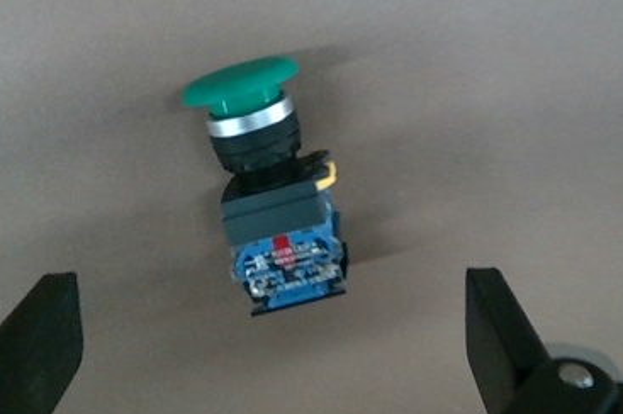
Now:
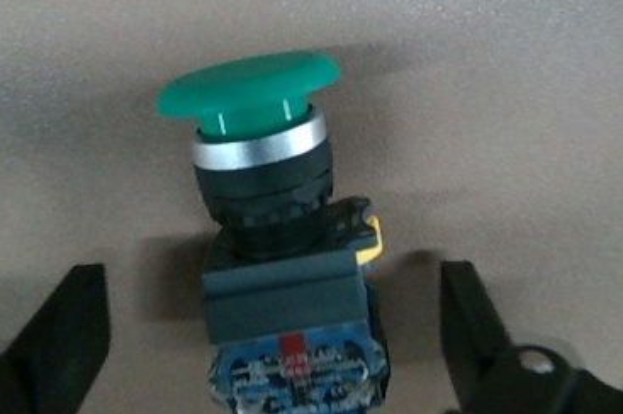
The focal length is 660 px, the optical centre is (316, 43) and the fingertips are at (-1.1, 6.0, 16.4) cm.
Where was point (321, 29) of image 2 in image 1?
[288, 39]
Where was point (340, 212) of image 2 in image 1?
[308, 161]
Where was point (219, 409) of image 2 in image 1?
[239, 290]
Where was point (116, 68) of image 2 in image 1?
[151, 78]
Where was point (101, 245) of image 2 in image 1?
[151, 195]
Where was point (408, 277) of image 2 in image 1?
[356, 197]
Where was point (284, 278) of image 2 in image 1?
[273, 202]
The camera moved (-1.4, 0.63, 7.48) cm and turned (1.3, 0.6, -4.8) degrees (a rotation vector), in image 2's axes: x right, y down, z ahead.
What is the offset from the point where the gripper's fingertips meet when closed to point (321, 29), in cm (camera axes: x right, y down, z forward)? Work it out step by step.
Match in image 1: (288, 39)
Lens distortion: small
Corrected for the turn = (288, 39) rotated by (-1.3, -0.6, 4.8) degrees = (281, 51)
Shift in x = 281 - 321 = -40 px
Pixels from centre = 281 - 316 = -35 px
Depth = (focal length × move right - pixels from centre × move ahead) / shift = (660 × (-1.4) - (-35) × 7.48) / (-40) = (-924 - (-261.8)) / (-40) = -662.2 / (-40) = 16.6 cm
Right of the camera = (x - centre x) × depth / focal length = (321 - 316) × 16.6 / 660 = 0.1 cm
Down from the camera = (y - centre y) × depth / focal length = (29 - 43) × 16.6 / 660 = -0.4 cm
From the fingertips = (right, down, depth) - fingertips = (0.1, -0.4, 16.6) - (-1.1, 6.0, 16.4) = (1.2, -6.4, 0.2) cm
Between the fingers? no
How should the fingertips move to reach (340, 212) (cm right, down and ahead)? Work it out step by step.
Match in image 1: (308, 161)
Lens distortion: small
Corrected for the turn = (308, 161) rotated by (-1.3, -0.6, 4.8) degrees = (291, 175)
Shift in x = 291 - 340 = -49 px
Pixels from centre = 291 - 316 = -25 px
Depth = (focal length × move right - pixels from centre × move ahead) / shift = (660 × (-1.4) - (-25) × 7.48) / (-49) = (-924 - (-187)) / (-49) = -737 / (-49) = 15.0 cm
Right of the camera = (x - centre x) × depth / focal length = (340 - 316) × 15.0 / 660 = 0.5 cm
Down from the camera = (y - centre y) × depth / focal length = (212 - 43) × 15.0 / 660 = 3.8 cm
From the fingertips = (right, down, depth) - fingertips = (0.5, 3.8, 15.0) - (-1.1, 6.0, 16.4) = (1.6, -2.2, -1.4) cm
Between the fingers? no
